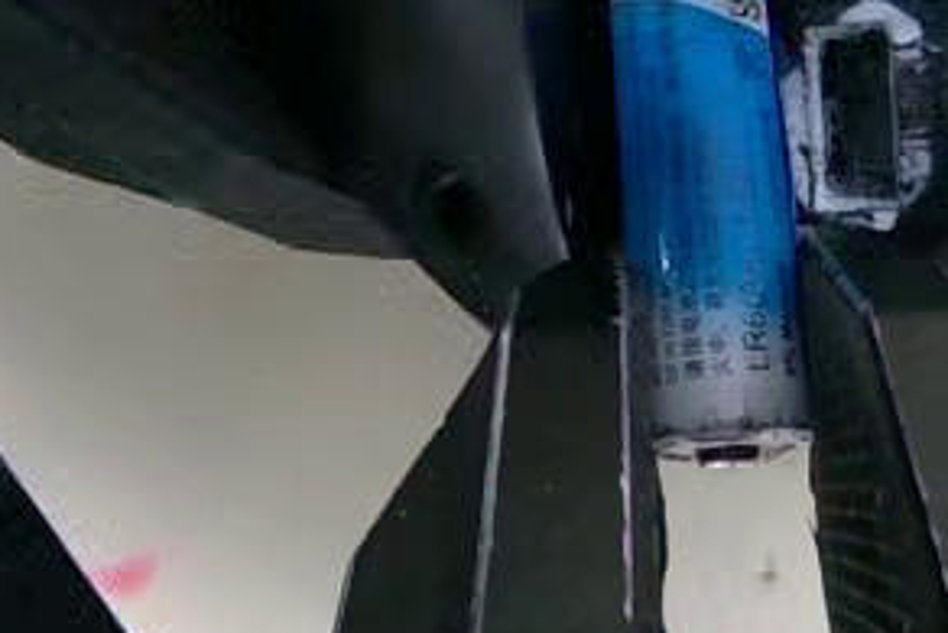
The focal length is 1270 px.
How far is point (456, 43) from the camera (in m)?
0.106
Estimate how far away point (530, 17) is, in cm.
10.3
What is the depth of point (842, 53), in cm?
10.3
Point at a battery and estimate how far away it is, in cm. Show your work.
Pixel: (699, 108)
Edges: (624, 220), (793, 208)
Size in the image = √((793 - 624)² + (220 - 208)²) = 169 px
Real size ≈ 1.3 cm
Distance from the camera = focal length · real size / size in the image = 1270 · 1.3 / 169 = 9.8 cm
